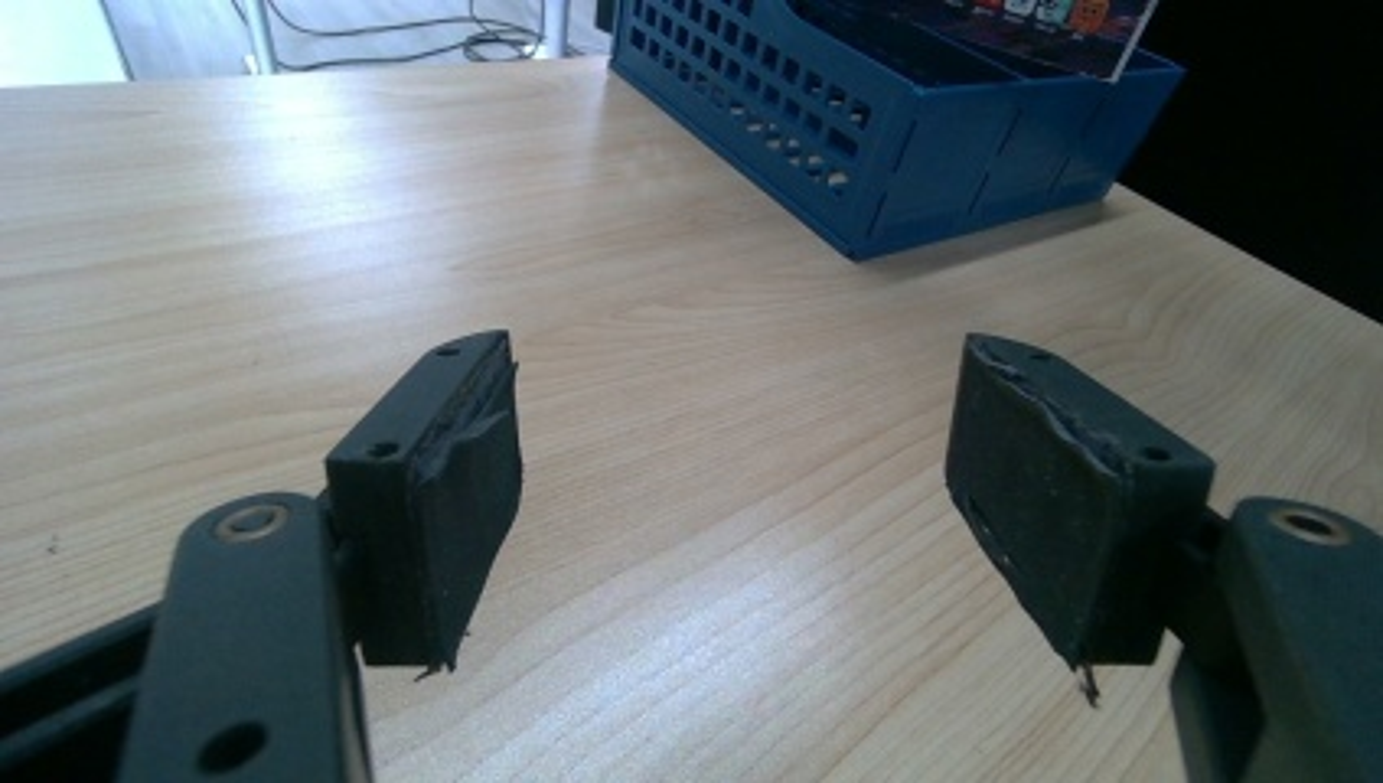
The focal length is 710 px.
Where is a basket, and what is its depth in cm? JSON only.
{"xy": [934, 154], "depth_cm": 33.6}
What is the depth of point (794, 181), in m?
0.38
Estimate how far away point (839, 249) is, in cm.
36.2
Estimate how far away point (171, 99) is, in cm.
35.5
